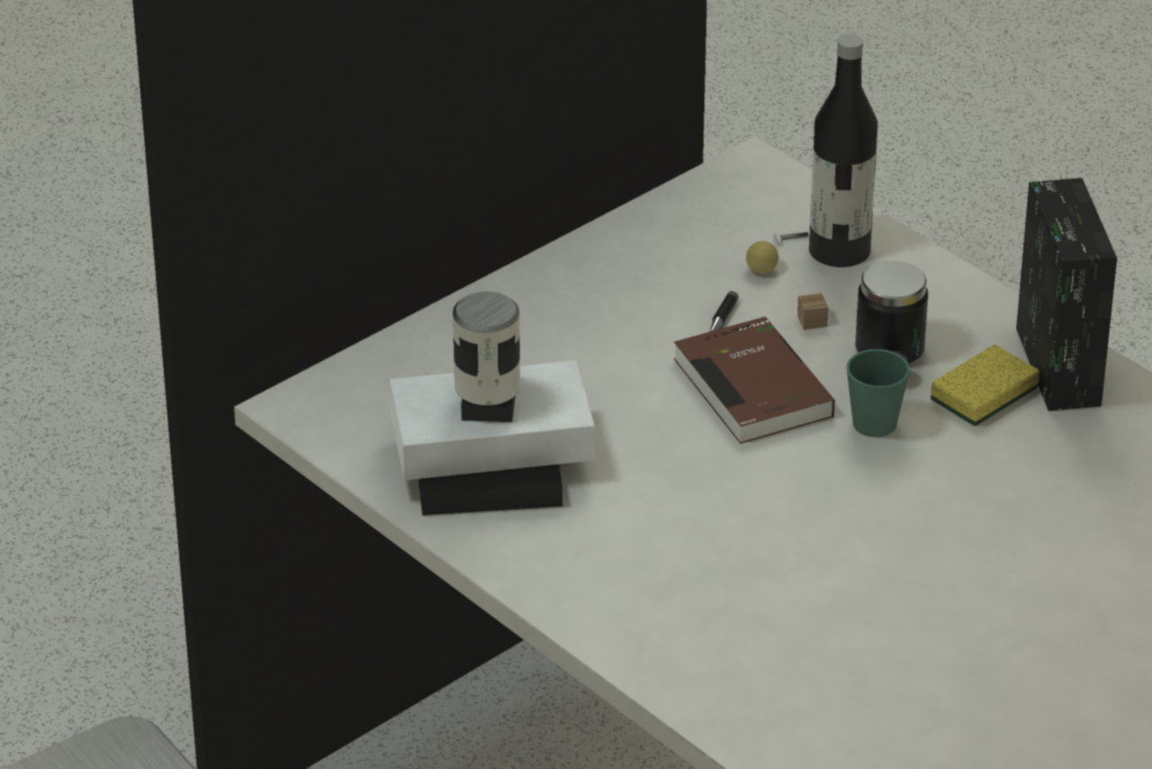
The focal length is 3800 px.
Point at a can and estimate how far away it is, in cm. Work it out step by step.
Location: (486, 348)
Edges: (486, 292), (486, 405)
Size in the image = 405 − 292 = 113 px
True size ≈ 12.7 cm
Distance = focal length × true size / size in the image = 3800 × 12.7 / 113 = 427.1 cm
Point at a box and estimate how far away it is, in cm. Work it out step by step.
Location: (1066, 294)
Edges: (1056, 409), (1076, 178)
Size in the image = √((1076 − 1056)² + (409 − 178)²) = 232 px
True size ≈ 26.8 cm
Distance = focal length × true size / size in the image = 3800 × 26.8 / 232 = 439.0 cm
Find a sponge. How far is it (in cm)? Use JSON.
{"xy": [985, 384], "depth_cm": 438.7}
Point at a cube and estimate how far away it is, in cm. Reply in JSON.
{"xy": [813, 311], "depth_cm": 450.1}
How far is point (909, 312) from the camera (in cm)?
440.6
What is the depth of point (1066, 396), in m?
4.380
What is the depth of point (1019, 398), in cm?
440.5
